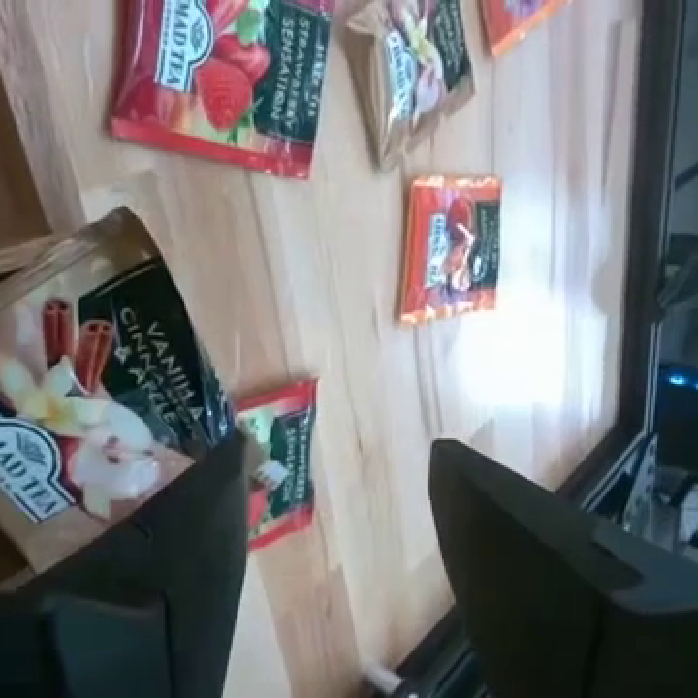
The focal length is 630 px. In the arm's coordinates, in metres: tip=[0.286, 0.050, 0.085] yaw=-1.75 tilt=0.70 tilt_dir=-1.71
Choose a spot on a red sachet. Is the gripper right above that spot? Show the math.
Red sachet: at (225, 57)
Spot straight below the gripper: (228, 399)
Error right in the image ≈ 0.050 m
Error up in the image ≈ 0.075 m
Image right, in the arm's axes = (cos(yaw), sin(yaw)) = (cos(-1.75), sin(-1.75)) = (-0.178, -0.984)
Image up, in the arm's axes = (-sin(yaw), cos(yaw)) = (0.984, -0.178)
Move = error right × image right + error up × image up = 0.050 × (-0.178, -0.984) + 0.075 × (0.984, -0.178) = (0.065, -0.063) m
Goal = tip + move = (0.286, 0.050) + (0.065, -0.063) = (0.351, -0.013) m
Distance to move = √(0.065² + (-0.063)²) = 0.091 m
Lined up (within 0.02 m)? 0.091 ≥ 0.02, so no
